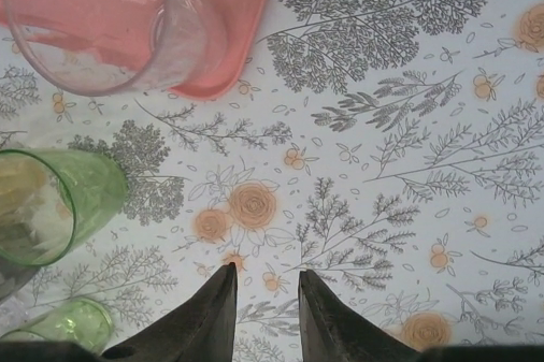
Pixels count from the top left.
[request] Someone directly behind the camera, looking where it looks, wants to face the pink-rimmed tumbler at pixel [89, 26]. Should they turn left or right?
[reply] Left.
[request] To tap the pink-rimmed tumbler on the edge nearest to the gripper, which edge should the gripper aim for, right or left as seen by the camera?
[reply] Right.
